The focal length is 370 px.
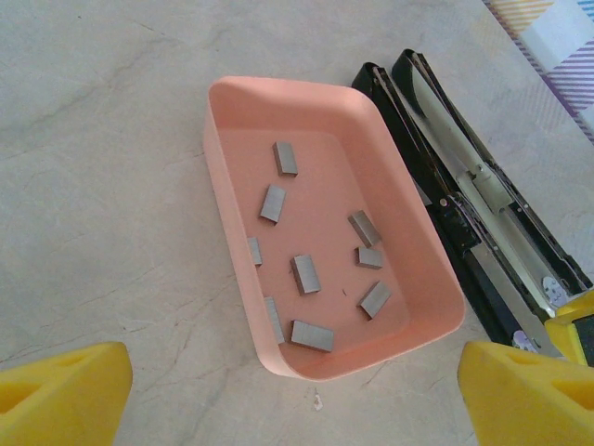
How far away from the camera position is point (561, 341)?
235mm

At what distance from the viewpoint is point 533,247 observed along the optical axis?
32.3cm

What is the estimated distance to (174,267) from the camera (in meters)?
0.20

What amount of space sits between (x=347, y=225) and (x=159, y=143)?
140mm

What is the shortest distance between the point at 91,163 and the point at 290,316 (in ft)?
0.48

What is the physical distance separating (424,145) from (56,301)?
281mm

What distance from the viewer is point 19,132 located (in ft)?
0.65

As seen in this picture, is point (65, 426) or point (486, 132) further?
point (486, 132)

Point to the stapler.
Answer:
(483, 214)

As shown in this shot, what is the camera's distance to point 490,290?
0.917ft

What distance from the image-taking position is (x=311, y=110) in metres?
0.27

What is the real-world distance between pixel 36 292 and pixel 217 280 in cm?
8.7

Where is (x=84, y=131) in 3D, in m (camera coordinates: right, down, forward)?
(-0.122, -0.055, 0.214)

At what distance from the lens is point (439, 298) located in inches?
9.21

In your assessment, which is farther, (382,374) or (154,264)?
(382,374)

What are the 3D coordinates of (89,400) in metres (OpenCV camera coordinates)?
(-0.043, 0.037, 0.076)

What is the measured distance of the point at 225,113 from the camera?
0.801ft

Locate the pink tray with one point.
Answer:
(227,139)

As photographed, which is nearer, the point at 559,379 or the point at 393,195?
the point at 559,379
